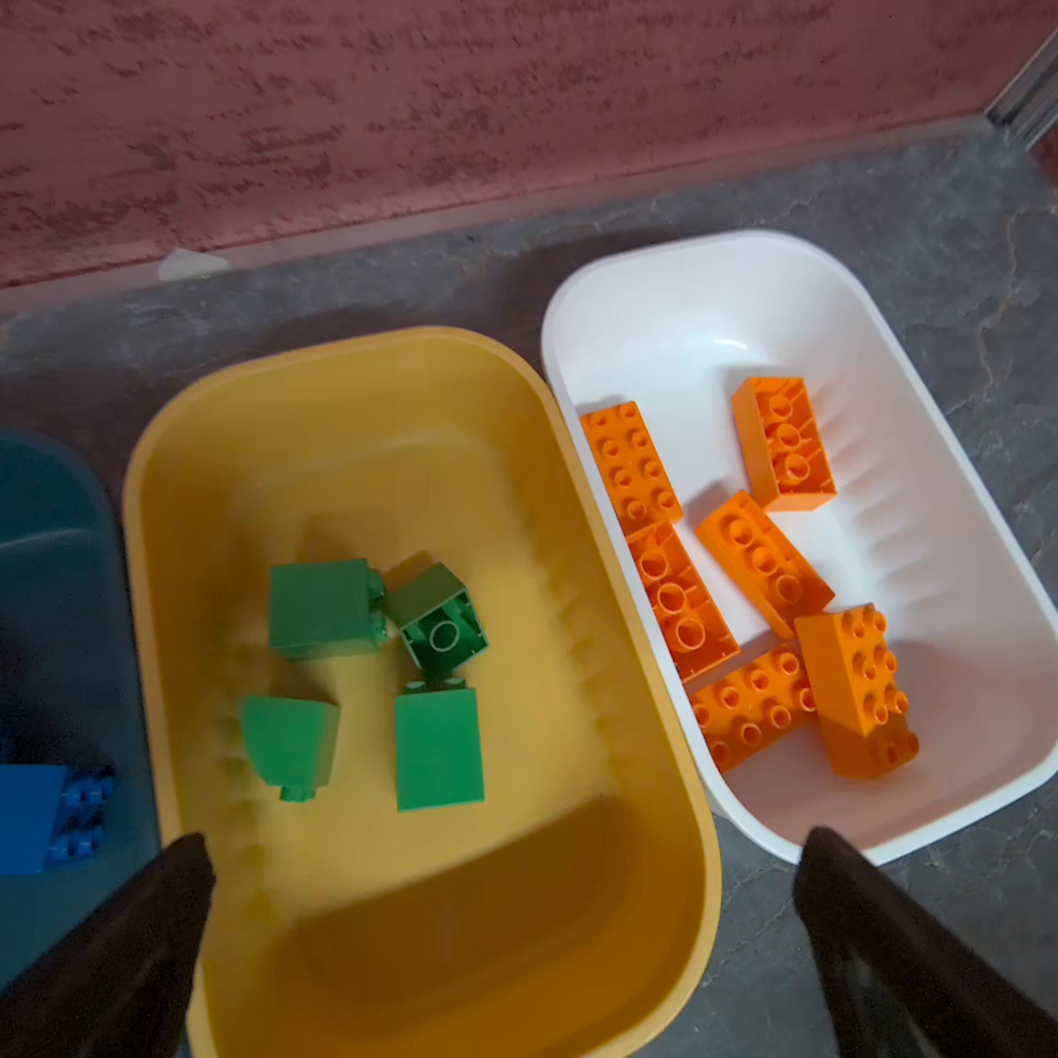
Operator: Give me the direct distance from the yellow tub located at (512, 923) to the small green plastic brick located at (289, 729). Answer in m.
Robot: 0.113 metres.
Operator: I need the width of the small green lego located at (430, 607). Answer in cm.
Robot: 3.1 centimetres.
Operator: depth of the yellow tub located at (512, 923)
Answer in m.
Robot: 0.233 metres.
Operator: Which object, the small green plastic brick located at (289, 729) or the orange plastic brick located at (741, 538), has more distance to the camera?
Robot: The orange plastic brick.
